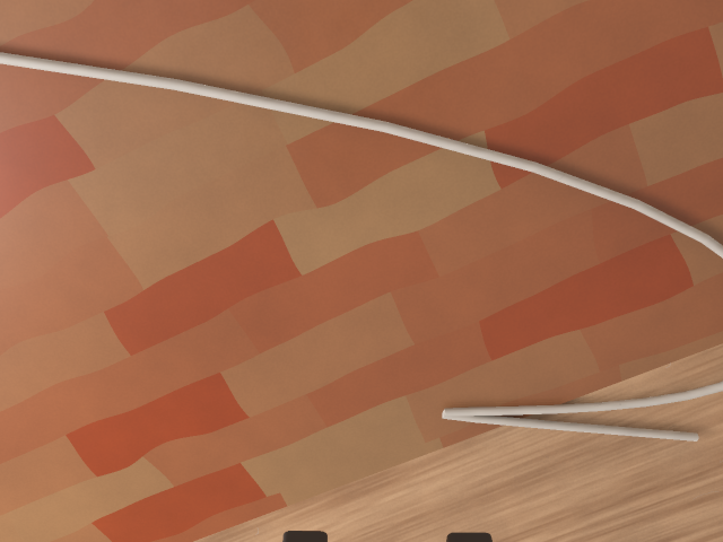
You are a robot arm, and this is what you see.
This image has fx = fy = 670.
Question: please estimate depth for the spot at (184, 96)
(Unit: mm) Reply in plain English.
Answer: The spot at (184, 96) lies at roughly 203 millimeters from the camera.

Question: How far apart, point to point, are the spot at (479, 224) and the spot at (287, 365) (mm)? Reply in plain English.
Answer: The 3D distance between the spot at (479, 224) and the spot at (287, 365) comes to 86 millimeters.

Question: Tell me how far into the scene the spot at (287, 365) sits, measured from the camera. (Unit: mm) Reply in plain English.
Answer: Measured from the camera, the spot at (287, 365) is 248 millimeters away.

